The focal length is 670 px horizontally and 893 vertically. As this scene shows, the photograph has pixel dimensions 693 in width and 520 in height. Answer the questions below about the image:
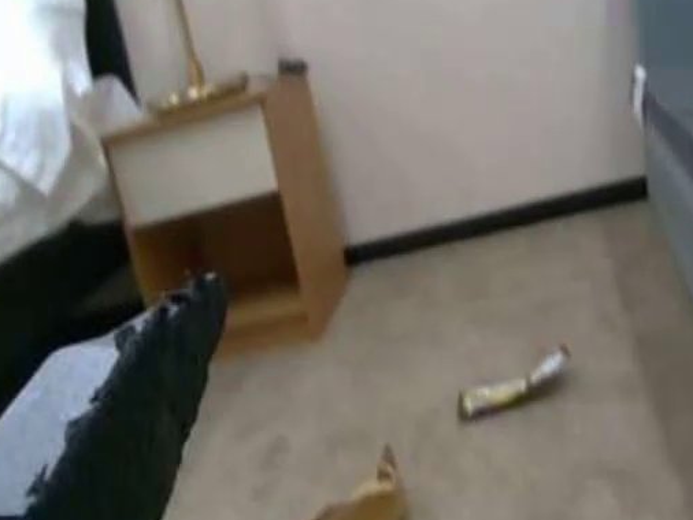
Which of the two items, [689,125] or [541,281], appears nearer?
[689,125]

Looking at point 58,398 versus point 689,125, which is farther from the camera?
point 689,125

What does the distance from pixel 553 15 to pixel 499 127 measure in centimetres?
25.5

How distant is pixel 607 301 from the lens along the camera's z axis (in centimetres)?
131.0

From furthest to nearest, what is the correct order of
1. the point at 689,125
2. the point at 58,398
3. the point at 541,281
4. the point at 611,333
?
the point at 541,281 → the point at 611,333 → the point at 689,125 → the point at 58,398

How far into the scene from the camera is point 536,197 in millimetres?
1778

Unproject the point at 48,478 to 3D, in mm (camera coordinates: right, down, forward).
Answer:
(-34, 19, 81)

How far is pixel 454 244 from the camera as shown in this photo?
1858 mm

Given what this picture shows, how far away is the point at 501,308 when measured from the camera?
4.697ft

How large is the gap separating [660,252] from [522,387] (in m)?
0.538

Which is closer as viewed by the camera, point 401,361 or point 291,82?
point 401,361

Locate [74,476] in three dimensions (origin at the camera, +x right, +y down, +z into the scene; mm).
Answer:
(-32, 19, 83)

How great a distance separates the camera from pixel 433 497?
980 millimetres

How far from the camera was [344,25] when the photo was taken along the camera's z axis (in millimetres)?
1801

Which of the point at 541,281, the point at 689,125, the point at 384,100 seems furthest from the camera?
the point at 384,100

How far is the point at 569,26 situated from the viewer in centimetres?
166.0

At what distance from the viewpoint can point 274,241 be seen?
6.047 feet

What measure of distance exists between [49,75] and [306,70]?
0.588 m

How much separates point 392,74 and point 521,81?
34.2 cm

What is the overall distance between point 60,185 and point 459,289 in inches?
33.98

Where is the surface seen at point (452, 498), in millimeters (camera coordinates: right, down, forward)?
(158, 265, 960)

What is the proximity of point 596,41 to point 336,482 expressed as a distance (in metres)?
1.109

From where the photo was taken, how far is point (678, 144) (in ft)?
3.431
